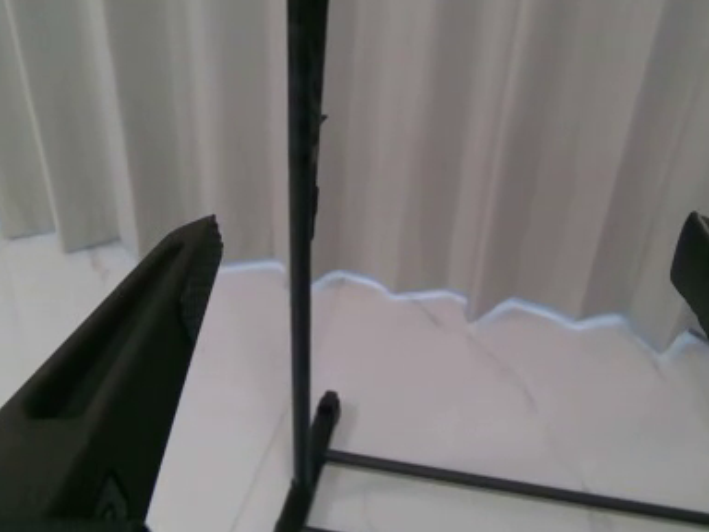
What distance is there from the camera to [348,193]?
1.348 m

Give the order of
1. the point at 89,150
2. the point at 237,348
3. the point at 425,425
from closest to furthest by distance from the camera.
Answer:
the point at 425,425, the point at 237,348, the point at 89,150

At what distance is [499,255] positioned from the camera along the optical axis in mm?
1286

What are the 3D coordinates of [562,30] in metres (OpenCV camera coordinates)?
(0.384, -0.433, 1.058)

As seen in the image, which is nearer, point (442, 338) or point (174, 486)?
point (174, 486)

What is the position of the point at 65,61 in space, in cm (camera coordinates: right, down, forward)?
(-59.3, -42.3, 126.7)

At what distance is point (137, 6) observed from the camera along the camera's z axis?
1.195 m

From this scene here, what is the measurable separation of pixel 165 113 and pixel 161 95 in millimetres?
41

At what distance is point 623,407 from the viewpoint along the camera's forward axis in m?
1.123

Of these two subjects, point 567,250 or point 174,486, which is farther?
point 567,250

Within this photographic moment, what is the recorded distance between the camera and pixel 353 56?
119.0 cm

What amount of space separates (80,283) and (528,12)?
1092 millimetres

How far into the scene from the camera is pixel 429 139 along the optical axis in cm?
121.4

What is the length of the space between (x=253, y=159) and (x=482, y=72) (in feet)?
1.754

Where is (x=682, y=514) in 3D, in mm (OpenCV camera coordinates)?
(516, 391, 905)

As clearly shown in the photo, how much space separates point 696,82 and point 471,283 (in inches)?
23.56

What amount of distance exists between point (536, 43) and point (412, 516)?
842 millimetres

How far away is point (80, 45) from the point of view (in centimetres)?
125.1

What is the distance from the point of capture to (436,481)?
963 millimetres

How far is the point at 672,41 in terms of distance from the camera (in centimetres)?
101.4

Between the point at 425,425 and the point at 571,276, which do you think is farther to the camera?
the point at 571,276

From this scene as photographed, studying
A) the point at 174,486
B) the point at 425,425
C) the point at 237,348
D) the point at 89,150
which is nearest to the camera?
the point at 174,486

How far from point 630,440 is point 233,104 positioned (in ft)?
3.368
